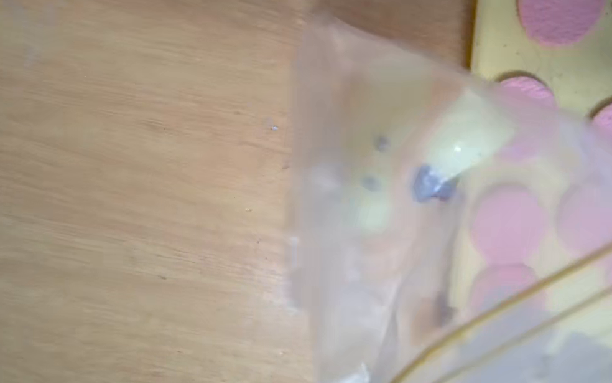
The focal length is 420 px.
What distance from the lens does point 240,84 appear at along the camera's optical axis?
234mm

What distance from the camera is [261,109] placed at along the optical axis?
235mm

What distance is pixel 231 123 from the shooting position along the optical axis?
0.784 feet

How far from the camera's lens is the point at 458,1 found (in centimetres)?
20.8

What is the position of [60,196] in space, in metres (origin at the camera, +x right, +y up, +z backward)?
(-0.140, -0.003, -0.262)

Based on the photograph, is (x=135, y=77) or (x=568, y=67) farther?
(x=135, y=77)

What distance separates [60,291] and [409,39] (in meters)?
0.249

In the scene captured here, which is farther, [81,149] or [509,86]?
[81,149]

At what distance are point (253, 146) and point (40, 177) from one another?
0.126 meters

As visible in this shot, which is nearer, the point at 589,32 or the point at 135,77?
the point at 589,32

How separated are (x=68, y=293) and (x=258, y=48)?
0.594 feet

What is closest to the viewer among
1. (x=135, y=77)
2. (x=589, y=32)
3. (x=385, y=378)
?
(x=385, y=378)

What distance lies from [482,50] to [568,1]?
0.159ft

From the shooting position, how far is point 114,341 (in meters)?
0.278

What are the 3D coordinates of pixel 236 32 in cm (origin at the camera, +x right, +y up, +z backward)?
(-3.5, 7.9, -22.8)

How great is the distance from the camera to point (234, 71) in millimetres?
233

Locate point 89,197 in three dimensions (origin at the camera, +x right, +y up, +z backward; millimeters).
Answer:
(-122, -3, -260)

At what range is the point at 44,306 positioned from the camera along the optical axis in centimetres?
27.9

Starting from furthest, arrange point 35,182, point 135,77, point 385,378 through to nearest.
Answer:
point 35,182
point 135,77
point 385,378

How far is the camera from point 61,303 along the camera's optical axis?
0.909ft

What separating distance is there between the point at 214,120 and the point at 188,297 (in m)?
0.102

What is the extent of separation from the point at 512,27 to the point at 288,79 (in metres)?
0.121

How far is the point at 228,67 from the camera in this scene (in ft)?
0.764
